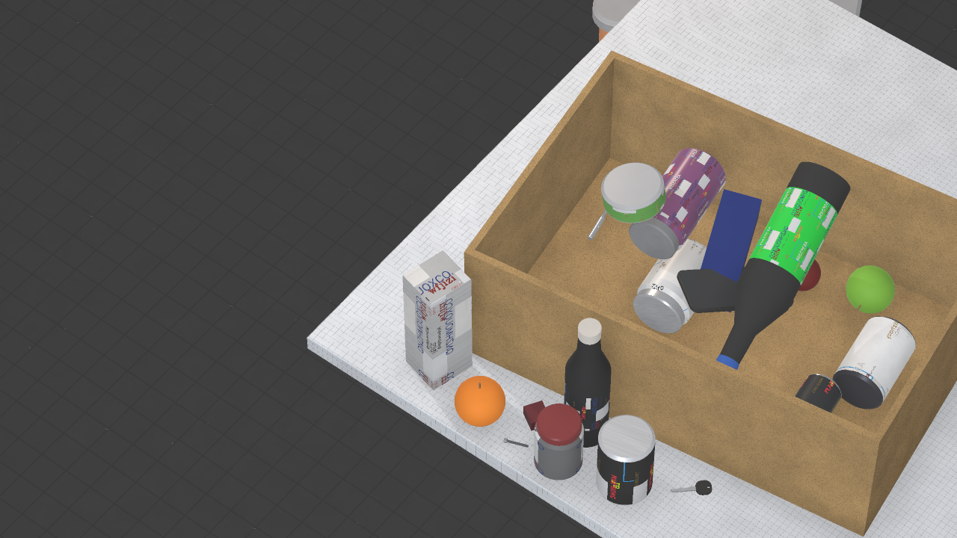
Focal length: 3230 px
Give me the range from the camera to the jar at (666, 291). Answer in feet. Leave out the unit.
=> 14.3
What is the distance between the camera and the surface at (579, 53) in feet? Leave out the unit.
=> 19.5
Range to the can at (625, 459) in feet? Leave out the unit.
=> 13.6
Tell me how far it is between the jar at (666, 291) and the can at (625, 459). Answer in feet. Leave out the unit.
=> 1.0
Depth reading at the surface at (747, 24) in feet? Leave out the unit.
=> 15.6
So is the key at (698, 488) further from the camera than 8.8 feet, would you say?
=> yep
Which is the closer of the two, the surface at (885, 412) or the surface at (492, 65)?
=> surface at (885, 412)
